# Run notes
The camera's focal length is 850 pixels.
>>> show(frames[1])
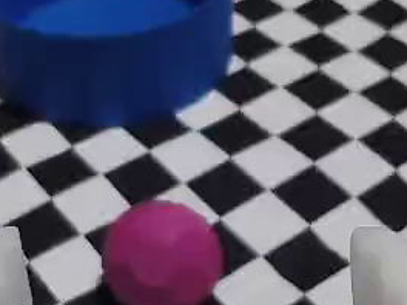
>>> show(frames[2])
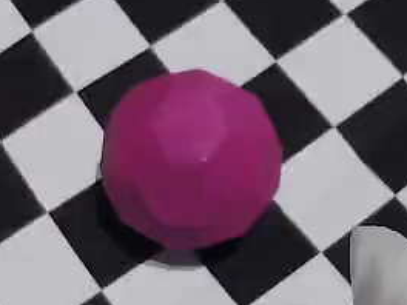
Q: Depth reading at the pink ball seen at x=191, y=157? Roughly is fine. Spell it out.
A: fourteen centimetres
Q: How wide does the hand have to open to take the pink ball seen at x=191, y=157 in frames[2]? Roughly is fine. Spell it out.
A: three centimetres
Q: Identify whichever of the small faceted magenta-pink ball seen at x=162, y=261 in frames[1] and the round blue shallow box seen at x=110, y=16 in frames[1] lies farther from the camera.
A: the round blue shallow box
